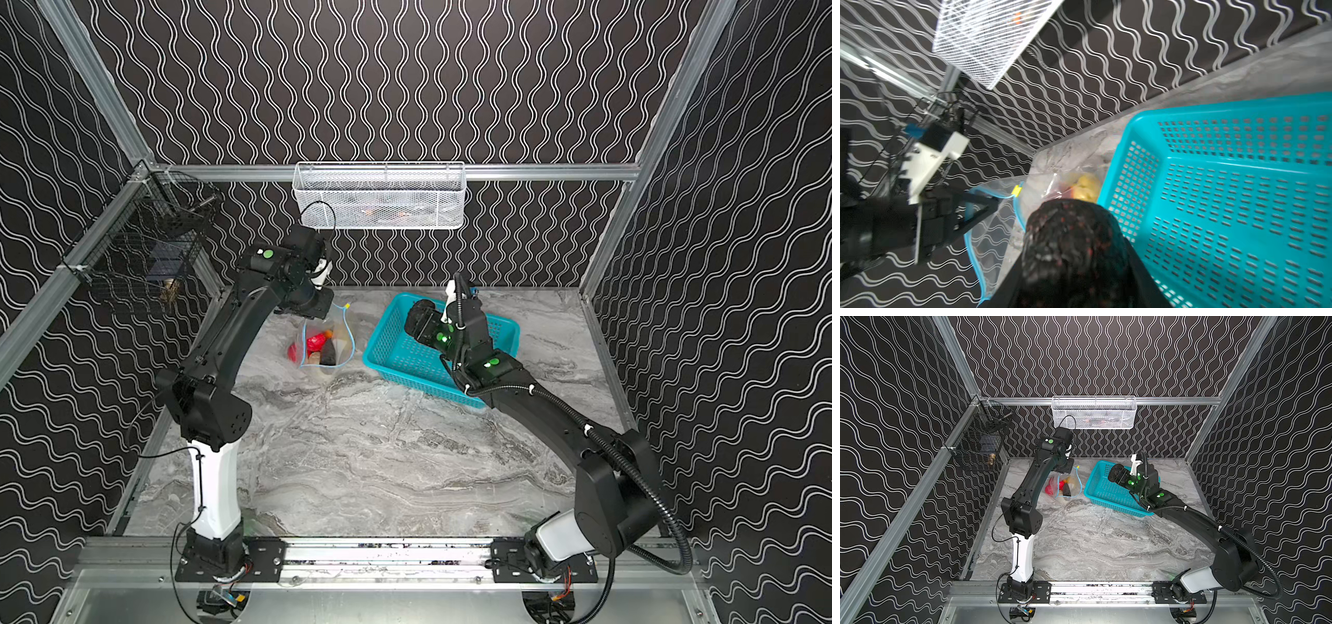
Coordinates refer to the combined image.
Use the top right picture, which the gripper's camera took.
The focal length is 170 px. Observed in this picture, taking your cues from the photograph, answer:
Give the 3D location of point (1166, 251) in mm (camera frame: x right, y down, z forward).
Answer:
(145, 157, 281)

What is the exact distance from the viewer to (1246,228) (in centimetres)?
22.9

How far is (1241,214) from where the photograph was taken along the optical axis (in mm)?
239

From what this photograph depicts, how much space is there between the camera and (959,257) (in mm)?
572

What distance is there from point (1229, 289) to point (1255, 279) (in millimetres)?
31

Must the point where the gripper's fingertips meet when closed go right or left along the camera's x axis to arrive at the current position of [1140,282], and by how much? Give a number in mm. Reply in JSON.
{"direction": "right", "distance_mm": 25}

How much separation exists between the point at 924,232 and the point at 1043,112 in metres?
0.486

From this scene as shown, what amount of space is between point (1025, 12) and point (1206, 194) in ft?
1.194

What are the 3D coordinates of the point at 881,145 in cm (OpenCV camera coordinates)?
(-56.9, -0.8, 50.0)

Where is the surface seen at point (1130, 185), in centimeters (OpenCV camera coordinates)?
(9.5, 6.2, 30.9)

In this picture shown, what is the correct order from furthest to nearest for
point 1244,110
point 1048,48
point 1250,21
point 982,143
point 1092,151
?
1. point 982,143
2. point 1092,151
3. point 1048,48
4. point 1250,21
5. point 1244,110

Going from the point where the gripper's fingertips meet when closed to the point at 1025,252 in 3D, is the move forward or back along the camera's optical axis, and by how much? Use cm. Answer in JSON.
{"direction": "back", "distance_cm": 2.7}

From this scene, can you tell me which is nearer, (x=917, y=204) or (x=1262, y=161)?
(x=917, y=204)

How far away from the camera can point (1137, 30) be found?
0.350m

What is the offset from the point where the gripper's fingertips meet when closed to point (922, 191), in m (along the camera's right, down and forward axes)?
(-0.183, -0.004, 0.109)

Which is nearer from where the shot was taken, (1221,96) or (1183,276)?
(1183,276)

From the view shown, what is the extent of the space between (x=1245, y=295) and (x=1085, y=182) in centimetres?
28.2

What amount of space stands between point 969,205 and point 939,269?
0.473 m

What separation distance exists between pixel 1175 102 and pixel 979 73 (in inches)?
16.27

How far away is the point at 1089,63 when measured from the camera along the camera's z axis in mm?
431

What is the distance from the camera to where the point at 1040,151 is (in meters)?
0.806

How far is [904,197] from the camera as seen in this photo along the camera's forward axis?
201 millimetres

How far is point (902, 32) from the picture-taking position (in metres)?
0.451

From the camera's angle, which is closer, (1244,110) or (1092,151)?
(1244,110)

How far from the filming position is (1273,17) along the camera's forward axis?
29.1 cm

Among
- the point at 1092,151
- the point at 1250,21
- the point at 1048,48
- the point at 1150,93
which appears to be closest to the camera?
the point at 1250,21

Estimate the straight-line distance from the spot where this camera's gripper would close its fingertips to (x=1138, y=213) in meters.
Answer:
0.255
